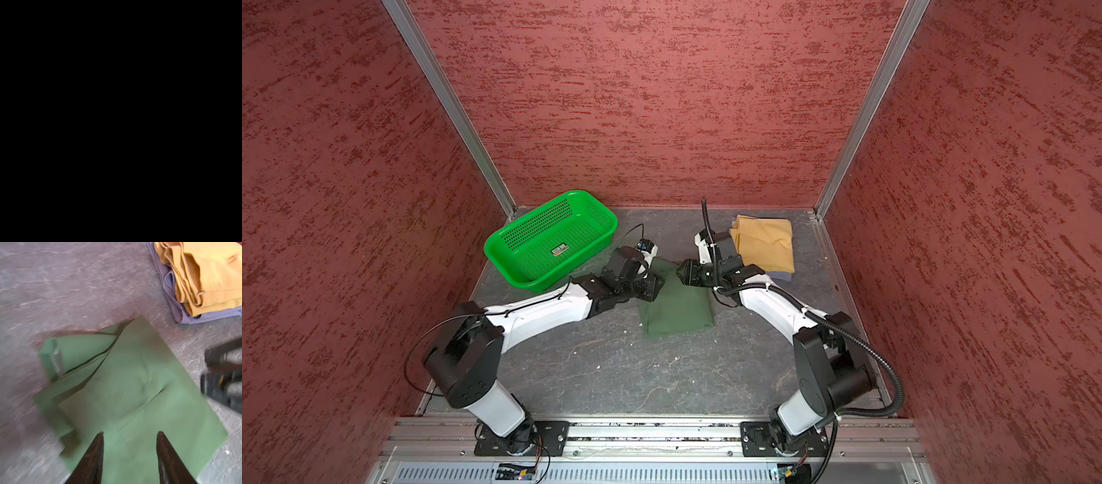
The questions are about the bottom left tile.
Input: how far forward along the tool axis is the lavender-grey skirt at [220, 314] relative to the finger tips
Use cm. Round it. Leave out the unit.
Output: 26
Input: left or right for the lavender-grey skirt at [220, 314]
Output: right
